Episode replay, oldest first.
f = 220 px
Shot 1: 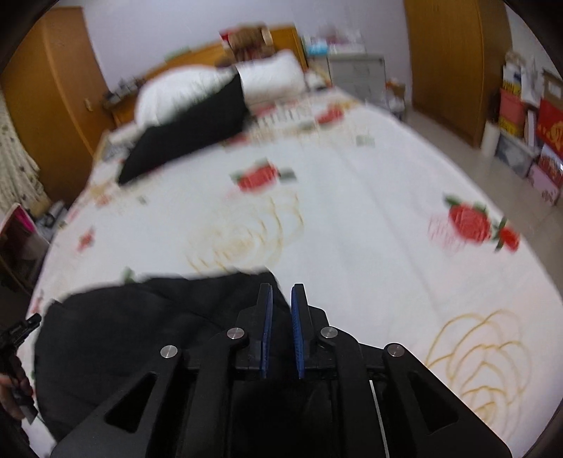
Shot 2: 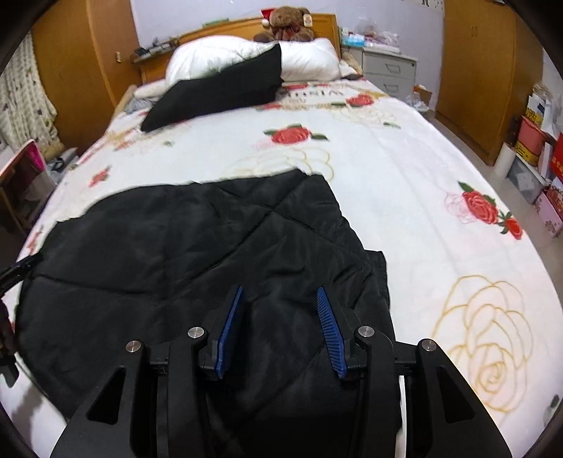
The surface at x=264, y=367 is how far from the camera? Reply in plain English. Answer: 9.6cm from the camera.
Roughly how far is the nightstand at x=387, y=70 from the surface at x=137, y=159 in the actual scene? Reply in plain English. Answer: About 131.9cm, straight-line.
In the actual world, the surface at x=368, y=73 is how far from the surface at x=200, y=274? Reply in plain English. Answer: ~133.7cm
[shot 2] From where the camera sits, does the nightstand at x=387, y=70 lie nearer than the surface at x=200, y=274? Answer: No
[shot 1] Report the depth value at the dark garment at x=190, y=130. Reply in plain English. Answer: 57.9cm.
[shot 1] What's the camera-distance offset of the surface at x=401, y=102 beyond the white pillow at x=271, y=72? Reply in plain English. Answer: Roughly 14.6cm farther from the camera.
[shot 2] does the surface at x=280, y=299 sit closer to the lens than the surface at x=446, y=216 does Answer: Yes
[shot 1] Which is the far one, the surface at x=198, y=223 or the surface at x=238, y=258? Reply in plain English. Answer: That would be the surface at x=198, y=223.
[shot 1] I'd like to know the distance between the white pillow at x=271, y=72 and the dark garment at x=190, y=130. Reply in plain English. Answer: Roughly 46.6cm in a straight line.
